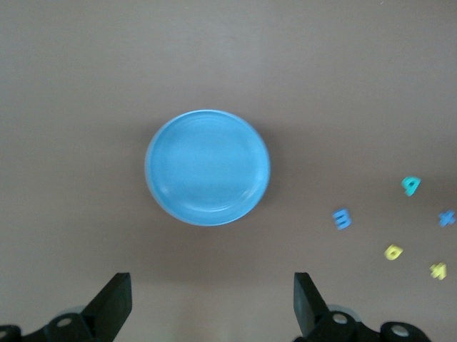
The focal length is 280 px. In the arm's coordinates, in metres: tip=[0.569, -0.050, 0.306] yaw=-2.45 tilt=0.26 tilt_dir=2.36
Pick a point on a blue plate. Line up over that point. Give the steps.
Blue plate: pixel (208, 167)
Where the gripper would land: (218, 147)
Offset right in the image ≈ -0.019 m
Offset up in the image ≈ -0.035 m
Image right, in the arm's axes = (cos(yaw), sin(yaw)) = (cos(-2.45), sin(-2.45)) = (-0.770, -0.638)
Image up, in the arm's axes = (-sin(yaw), cos(yaw)) = (0.638, -0.770)
Move = offset right × image right + offset up × image up = -0.019 × (-0.770, -0.638) + (-0.035) × (0.638, -0.770) = (-0.008, 0.039) m
Target = tip + move = (0.569, -0.050) + (-0.008, 0.039) = (0.561, -0.011) m
Distance to move = √((-0.008)² + 0.039²) = 0.040 m
Lined up before the move (within 0.02 m)? 0.040 ≥ 0.02, so no
